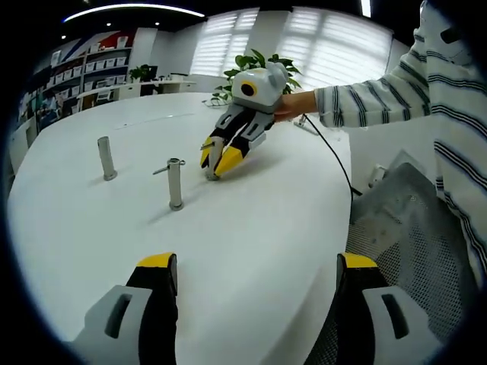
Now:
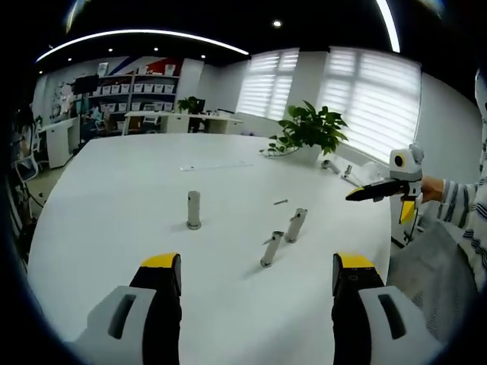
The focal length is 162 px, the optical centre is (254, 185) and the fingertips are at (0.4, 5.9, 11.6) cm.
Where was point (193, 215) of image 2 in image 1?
[107, 165]
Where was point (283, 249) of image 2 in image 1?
[200, 188]
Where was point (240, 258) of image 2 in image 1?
[148, 203]
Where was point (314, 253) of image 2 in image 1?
[244, 193]
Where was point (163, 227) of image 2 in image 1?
[81, 184]
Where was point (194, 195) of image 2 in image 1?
[103, 140]
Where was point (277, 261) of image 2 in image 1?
[190, 202]
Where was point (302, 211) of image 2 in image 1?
[218, 139]
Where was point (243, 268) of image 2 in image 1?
[152, 211]
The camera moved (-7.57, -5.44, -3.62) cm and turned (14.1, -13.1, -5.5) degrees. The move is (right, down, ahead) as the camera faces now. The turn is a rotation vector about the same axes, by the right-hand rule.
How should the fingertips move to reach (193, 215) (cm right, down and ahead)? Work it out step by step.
Match in image 1: (107, 165)
Lens distortion: too large to triangulate
Estimated depth: about 24.7 cm
Right of the camera: about -9.9 cm
Down from the camera: about 4.9 cm
Offset = (right, down, depth) - fingertips = (-9.9, 4.9, 24.7) - (0.4, 5.9, 11.6) = (-10.3, -1.0, 13.1) cm
Between the fingers? no
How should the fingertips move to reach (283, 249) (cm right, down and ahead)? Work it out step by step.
Match in image 1: (200, 188)
Lens distortion: too large to triangulate
Estimated depth: about 26.2 cm
Right of the camera: about 5.0 cm
Down from the camera: about 11.0 cm
Offset = (right, down, depth) - fingertips = (5.0, 11.0, 26.2) - (0.4, 5.9, 11.6) = (4.6, 5.1, 14.6) cm
Between the fingers? no
